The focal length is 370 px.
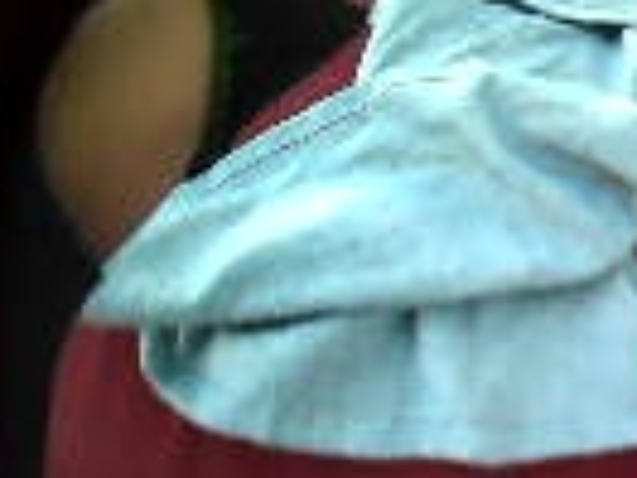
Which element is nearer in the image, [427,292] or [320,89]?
[427,292]

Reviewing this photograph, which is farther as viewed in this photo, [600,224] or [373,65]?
[373,65]

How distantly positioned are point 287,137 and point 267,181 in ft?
0.089

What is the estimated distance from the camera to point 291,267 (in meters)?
0.161

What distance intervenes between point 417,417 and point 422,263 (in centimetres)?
6.4

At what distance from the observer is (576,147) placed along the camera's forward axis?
0.459 ft

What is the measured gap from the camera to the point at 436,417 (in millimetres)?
135

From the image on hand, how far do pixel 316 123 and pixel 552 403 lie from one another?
186 mm

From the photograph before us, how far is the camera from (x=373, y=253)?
156 millimetres

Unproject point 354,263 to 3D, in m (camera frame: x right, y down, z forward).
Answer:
(0.015, 0.010, 0.156)

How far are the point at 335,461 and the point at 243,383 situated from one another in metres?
0.050

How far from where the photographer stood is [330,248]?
0.161 metres

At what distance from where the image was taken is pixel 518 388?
132mm

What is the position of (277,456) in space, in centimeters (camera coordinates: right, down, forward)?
(-2.6, 8.7, 15.3)

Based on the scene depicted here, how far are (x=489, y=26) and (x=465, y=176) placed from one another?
0.494 ft

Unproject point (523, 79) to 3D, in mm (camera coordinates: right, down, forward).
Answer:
(84, -82, 157)

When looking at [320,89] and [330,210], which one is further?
[320,89]

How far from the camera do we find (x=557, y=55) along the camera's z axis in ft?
0.741

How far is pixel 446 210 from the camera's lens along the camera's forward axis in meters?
0.161

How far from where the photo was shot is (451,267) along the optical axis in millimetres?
146

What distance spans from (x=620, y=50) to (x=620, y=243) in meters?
0.196
